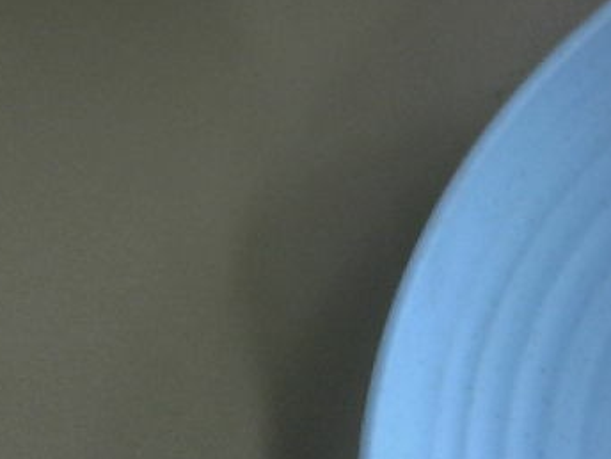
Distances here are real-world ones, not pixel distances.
Measured point to point, the spot at pixel (505, 36) and the spot at pixel (258, 31) are 5 centimetres apart.
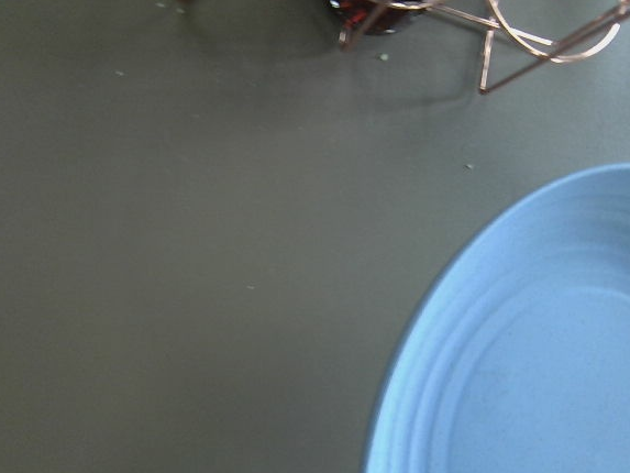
Measured point to point, the spot at pixel (445, 366) and the spot at pixel (30, 454) are 19 centimetres apart.
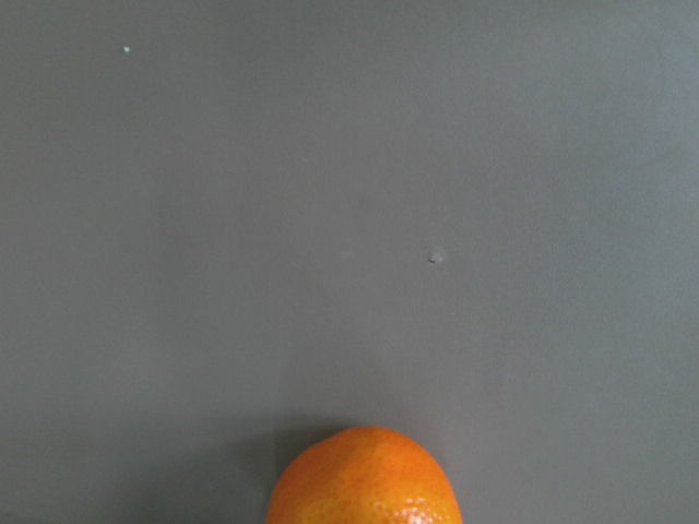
Measured point to point, the spot at pixel (79, 225) and the spot at pixel (251, 290) are 7 centimetres apart.
